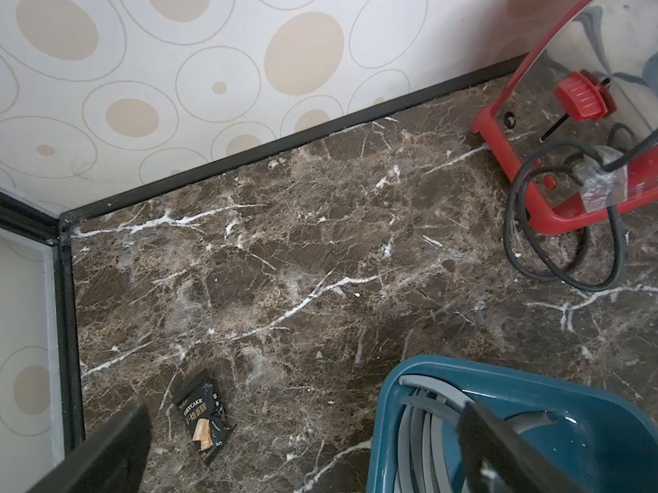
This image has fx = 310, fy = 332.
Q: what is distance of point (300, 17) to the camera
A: 13.5 inches from the camera.
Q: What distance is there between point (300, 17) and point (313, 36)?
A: They're about 1.2 inches apart.
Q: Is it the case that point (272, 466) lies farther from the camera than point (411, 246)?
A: no
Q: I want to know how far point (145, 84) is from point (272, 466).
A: The distance is about 16.7 inches.
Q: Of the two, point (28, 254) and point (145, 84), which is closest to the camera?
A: That would be point (145, 84).
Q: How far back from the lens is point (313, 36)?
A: 14.5 inches, roughly.
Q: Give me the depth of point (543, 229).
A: 15.8 inches.
